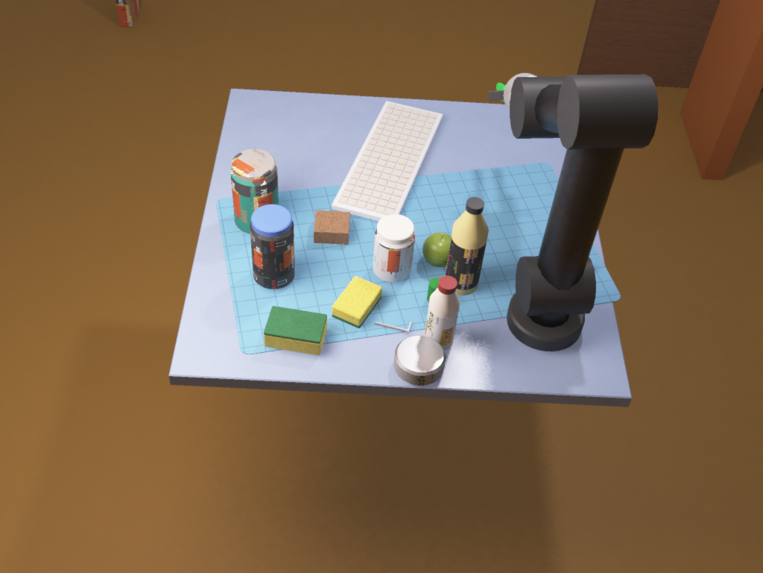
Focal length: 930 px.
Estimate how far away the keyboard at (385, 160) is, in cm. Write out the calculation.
Physical span: about 13.1 cm
Endpoints: (361, 149), (417, 175)
Span in the image = sqrt((417 - 361)^2 + (175 - 149)^2) = 62 px
Depth = focal length * physical span / span in the image = 930 * 13.1 / 62 = 196.5 cm
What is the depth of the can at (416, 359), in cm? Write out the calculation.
Physical span: about 8.3 cm
Endpoints: (394, 356), (444, 364)
Span in the image = sqrt((444 - 394)^2 + (364 - 356)^2) = 51 px
Depth = focal length * physical span / span in the image = 930 * 8.3 / 51 = 151.4 cm
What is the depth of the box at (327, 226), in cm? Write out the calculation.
Physical span: about 6.4 cm
Endpoints: (314, 226), (349, 228)
Span in the image = sqrt((349 - 314)^2 + (228 - 226)^2) = 35 px
Depth = focal length * physical span / span in the image = 930 * 6.4 / 35 = 170.1 cm
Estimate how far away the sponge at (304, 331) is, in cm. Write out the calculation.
Physical span: about 10.0 cm
Endpoints: (266, 325), (325, 335)
Span in the image = sqrt((325 - 266)^2 + (335 - 325)^2) = 60 px
Depth = focal length * physical span / span in the image = 930 * 10.0 / 60 = 155.0 cm
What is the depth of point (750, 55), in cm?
275.2
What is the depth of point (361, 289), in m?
1.63
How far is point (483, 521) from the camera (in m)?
2.20
